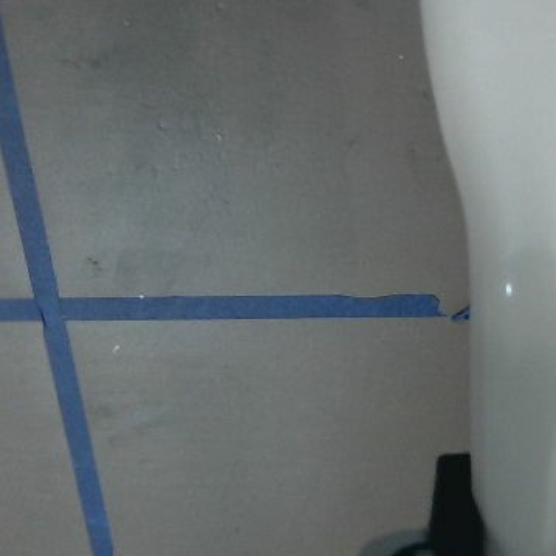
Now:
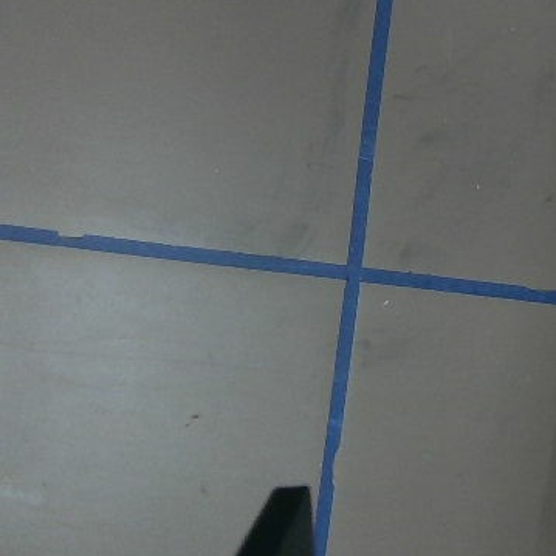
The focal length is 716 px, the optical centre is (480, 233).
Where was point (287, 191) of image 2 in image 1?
out of view
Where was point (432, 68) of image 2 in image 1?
out of view
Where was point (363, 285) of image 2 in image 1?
[71, 326]
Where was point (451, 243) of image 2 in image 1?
[198, 241]
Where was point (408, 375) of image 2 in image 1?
[186, 447]
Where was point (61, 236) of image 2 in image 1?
out of view
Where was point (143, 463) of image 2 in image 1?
out of view
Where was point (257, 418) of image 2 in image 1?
out of view
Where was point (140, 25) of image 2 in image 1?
out of view
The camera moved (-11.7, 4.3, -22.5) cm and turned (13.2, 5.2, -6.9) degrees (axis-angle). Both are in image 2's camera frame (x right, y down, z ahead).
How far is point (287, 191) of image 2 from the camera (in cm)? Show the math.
Same point in image 1: out of view, so can't triangulate
Depth by eye ≈ 47.0 cm
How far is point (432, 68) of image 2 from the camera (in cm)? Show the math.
Same point in image 1: out of view, so can't triangulate
Depth by eye ≈ 46.9 cm
